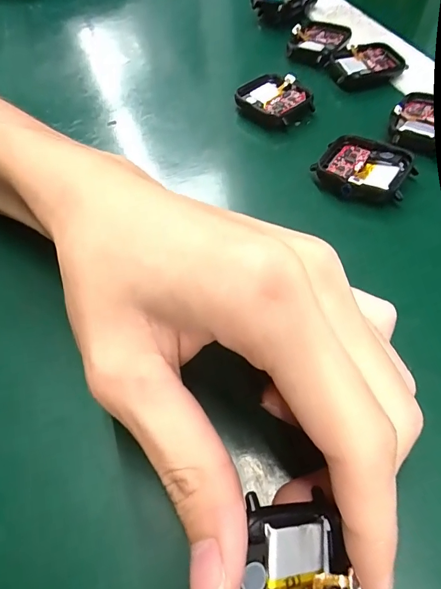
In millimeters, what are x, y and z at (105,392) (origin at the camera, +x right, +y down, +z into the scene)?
(-32, 27, 111)

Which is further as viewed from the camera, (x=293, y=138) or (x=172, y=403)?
(x=293, y=138)

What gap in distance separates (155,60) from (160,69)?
0.024m

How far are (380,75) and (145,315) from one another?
9.67 inches

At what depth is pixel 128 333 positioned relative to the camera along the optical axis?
115 mm

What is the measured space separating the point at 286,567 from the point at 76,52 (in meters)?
0.378

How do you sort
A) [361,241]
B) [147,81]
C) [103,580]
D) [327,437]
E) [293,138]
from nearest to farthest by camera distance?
1. [327,437]
2. [103,580]
3. [361,241]
4. [293,138]
5. [147,81]

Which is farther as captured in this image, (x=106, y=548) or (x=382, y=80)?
(x=382, y=80)

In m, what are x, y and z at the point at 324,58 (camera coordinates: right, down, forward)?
(0.072, -0.163, 0.275)

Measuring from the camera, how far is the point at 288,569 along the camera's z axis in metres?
0.107

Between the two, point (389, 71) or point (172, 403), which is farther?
point (389, 71)

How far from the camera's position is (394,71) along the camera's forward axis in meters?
0.260

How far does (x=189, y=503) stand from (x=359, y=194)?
0.164m

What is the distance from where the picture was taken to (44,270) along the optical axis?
0.615 ft

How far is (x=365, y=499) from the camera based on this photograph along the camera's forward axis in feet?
0.319

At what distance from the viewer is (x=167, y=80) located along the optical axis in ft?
2.090

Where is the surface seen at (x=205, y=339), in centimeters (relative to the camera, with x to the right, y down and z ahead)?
(-0.4, 1.2, 11.0)

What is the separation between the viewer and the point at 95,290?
0.121 meters

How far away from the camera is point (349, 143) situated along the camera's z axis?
0.220m

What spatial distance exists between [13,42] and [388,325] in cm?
41.0

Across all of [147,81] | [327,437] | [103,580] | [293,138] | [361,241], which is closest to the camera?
[327,437]

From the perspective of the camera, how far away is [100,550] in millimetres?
130

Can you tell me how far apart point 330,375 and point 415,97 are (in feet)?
0.712
